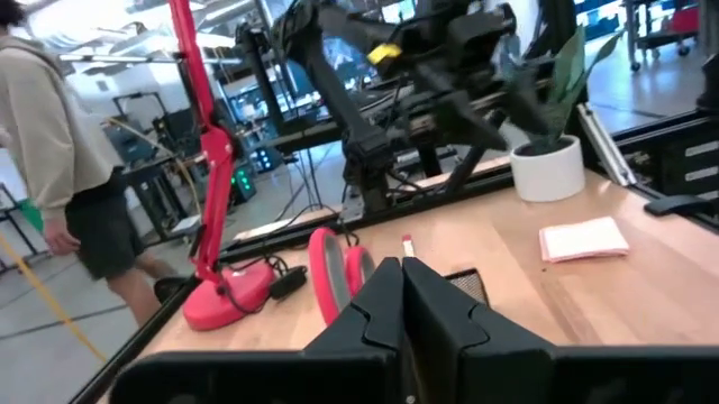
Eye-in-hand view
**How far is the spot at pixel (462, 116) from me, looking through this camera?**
~1.2ft

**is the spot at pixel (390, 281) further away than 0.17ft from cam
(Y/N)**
Y

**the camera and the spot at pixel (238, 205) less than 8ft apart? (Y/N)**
N

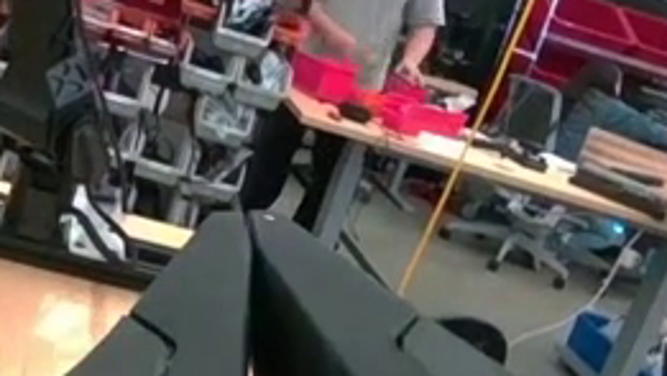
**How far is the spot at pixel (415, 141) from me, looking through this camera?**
~8.2ft

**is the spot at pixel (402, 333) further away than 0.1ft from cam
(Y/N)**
Y

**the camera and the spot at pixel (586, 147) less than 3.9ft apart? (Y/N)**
N

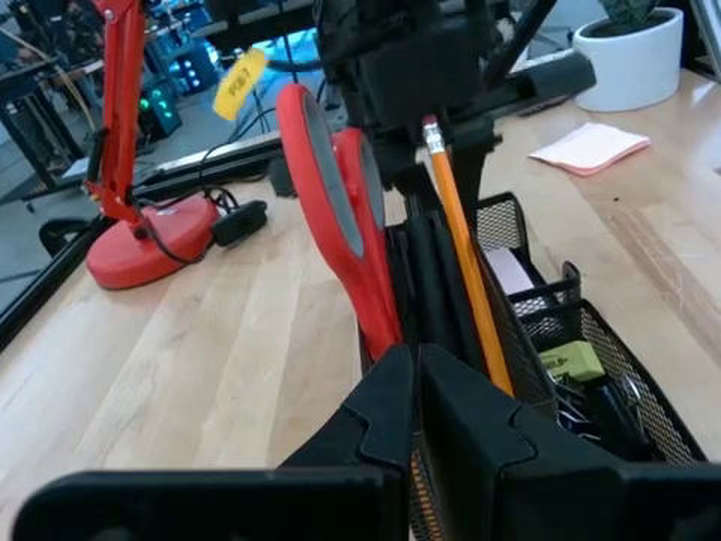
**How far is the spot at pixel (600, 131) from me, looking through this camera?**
~1.5ft

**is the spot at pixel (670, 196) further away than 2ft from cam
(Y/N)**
N

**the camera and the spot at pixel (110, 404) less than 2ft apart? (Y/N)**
Y

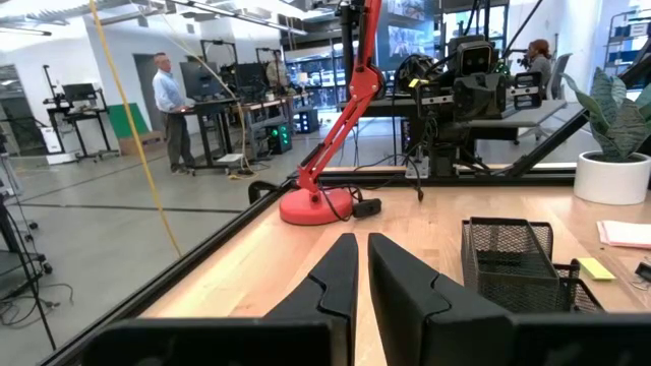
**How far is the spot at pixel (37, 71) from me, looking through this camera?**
~15.7ft

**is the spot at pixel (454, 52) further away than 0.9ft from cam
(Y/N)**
Y

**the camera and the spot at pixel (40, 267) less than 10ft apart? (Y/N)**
Y

